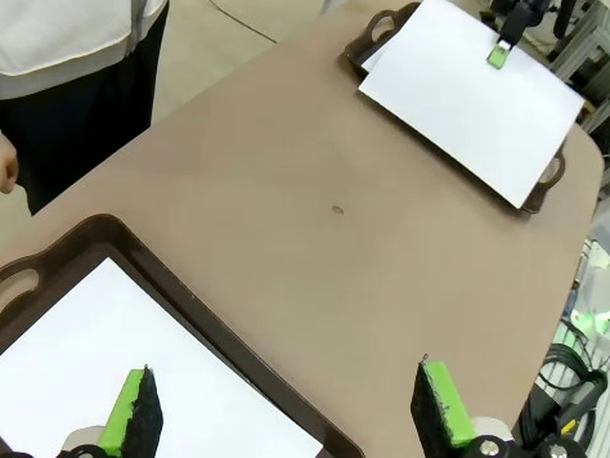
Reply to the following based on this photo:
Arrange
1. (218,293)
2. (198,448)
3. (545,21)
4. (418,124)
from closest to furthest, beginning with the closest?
1. (198,448)
2. (218,293)
3. (418,124)
4. (545,21)

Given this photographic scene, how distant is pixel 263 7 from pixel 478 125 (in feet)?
5.81

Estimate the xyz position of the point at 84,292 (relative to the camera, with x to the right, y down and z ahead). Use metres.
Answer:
(-0.224, 0.065, 0.434)

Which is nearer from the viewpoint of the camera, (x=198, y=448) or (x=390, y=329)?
(x=198, y=448)

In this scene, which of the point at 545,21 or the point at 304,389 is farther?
the point at 545,21

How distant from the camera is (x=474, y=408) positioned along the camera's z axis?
515mm

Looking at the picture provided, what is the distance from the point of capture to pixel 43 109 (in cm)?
56.9

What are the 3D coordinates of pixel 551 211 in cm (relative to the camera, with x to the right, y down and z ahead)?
(41.6, -3.0, 70.9)

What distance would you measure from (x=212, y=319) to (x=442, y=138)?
424 mm

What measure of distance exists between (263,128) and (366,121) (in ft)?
0.52

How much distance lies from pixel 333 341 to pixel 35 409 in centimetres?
32.1

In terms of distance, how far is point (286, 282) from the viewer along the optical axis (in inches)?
20.23

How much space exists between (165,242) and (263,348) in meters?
0.16

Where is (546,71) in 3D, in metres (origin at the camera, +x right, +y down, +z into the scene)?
(0.380, -0.245, 0.631)

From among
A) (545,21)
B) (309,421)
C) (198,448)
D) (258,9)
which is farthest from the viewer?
(545,21)

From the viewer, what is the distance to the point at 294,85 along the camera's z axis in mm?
647

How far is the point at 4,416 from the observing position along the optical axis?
13.95 inches

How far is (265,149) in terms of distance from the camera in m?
0.58

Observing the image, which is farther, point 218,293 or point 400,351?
point 400,351

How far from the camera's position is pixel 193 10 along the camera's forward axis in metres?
1.95

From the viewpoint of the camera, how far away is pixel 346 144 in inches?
24.71

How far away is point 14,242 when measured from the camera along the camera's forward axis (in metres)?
0.43

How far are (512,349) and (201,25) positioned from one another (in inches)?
74.05
